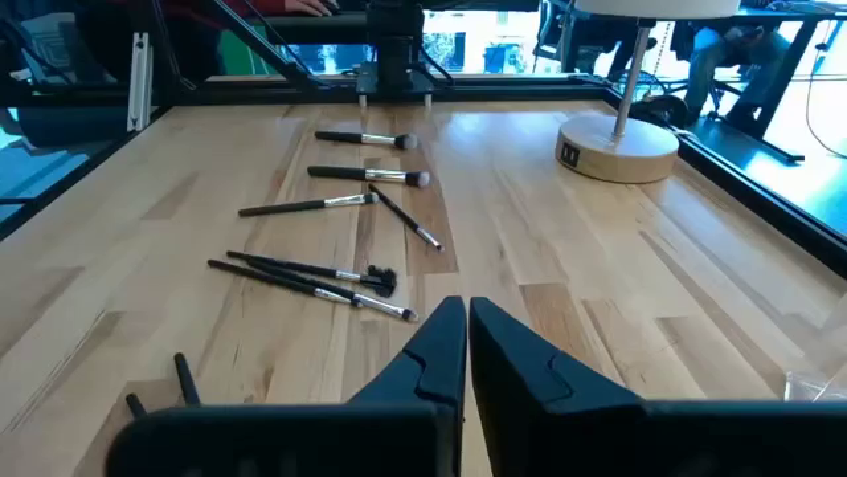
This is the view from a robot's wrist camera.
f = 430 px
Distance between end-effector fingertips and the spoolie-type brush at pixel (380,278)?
About 23.8 cm.
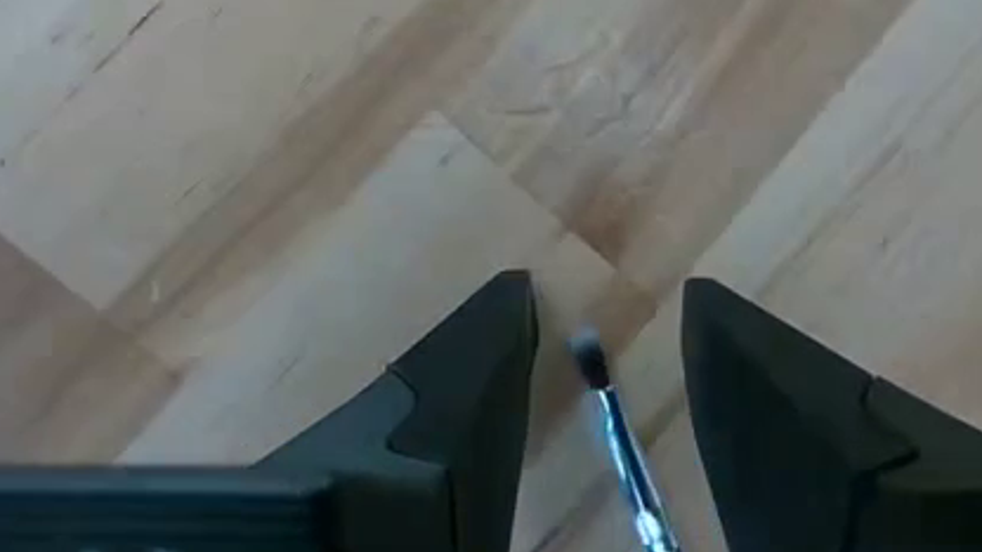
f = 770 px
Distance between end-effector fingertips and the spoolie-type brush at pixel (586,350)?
About 0.9 cm.
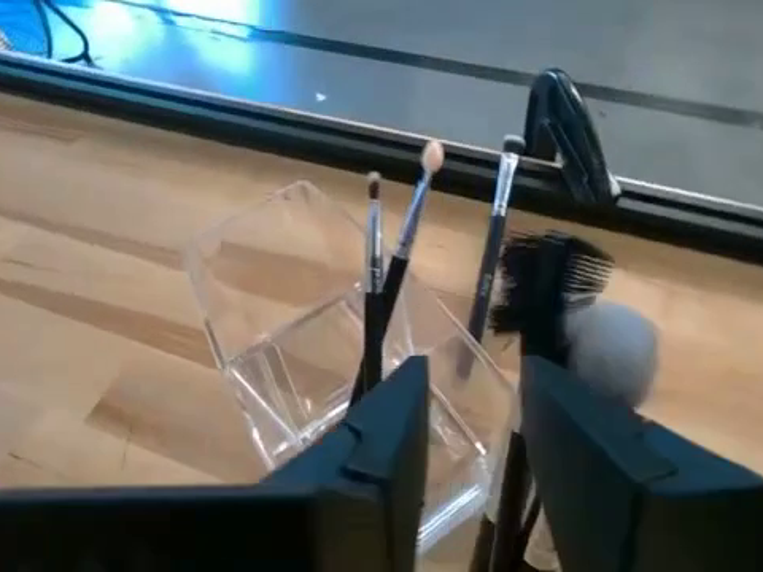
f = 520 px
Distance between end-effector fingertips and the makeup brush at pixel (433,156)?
About 8.0 cm.
